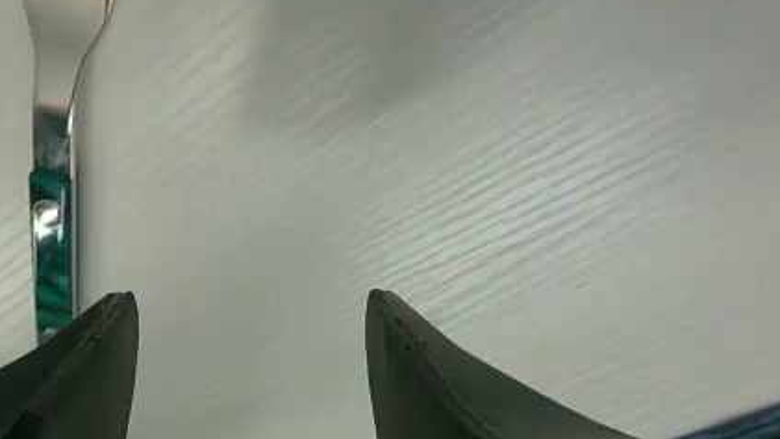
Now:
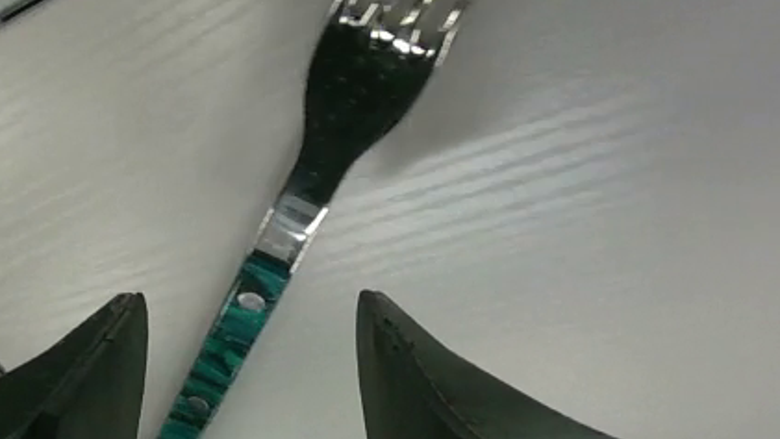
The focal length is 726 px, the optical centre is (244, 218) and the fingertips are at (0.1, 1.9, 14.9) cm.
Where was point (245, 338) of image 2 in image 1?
[60, 253]
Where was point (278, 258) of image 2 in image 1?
[54, 167]
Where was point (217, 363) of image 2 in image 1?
[51, 287]
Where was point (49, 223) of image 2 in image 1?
out of view
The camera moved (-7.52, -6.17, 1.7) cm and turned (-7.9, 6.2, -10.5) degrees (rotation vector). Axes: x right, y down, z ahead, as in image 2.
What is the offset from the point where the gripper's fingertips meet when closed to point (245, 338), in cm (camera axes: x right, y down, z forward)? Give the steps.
In image 1: (60, 253)
Lens distortion: small
With the camera's turn undone = (60, 253) rotated by (7.9, -6.2, 10.5) degrees = (-22, 110)
Parallax in x = -22 - 245 = -267 px
Pixels from centre = -22 - 244 = -266 px
Depth = (focal length × move right - pixels from centre × move ahead) / parallax = (726 × (-7.52) - (-266) × 1.7) / (-267) = (-5459.52 - (-452.2)) / (-267) = -5007.32 / (-267) = 18.8 cm
Right of the camera = (x - centre x) × depth / focal length = (245 - 244) × 18.8 / 726 = 0.0 cm
Down from the camera = (y - centre y) × depth / focal length = (338 - 218) × 18.8 / 726 = 3.1 cm
Offset = (right, down, depth) - fingertips = (0.0, 3.1, 18.8) - (0.1, 1.9, 14.9) = (-0.1, 1.2, 3.9) cm
Is that point where the fingertips would close? no
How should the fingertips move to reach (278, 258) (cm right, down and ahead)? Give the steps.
In image 1: (54, 167)
Lens distortion: small
With the camera's turn undone = (54, 167) rotated by (7.9, -6.2, 10.5) degrees = (-15, 18)
Parallax in x = -15 - 278 = -293 px
Pixels from centre = -15 - 244 = -259 px
Depth = (focal length × move right - pixels from centre × move ahead) / parallax = (726 × (-7.52) - (-259) × 1.7) / (-293) = (-5459.52 - (-440.3)) / (-293) = -5019.22 / (-293) = 17.1 cm
Right of the camera = (x - centre x) × depth / focal length = (278 - 244) × 17.1 / 726 = 0.8 cm
Down from the camera = (y - centre y) × depth / focal length = (258 - 218) × 17.1 / 726 = 0.9 cm
Offset = (right, down, depth) - fingertips = (0.8, 0.9, 17.1) - (0.1, 1.9, 14.9) = (0.7, -1.0, 2.2) cm
Is that point where the fingertips would close? no
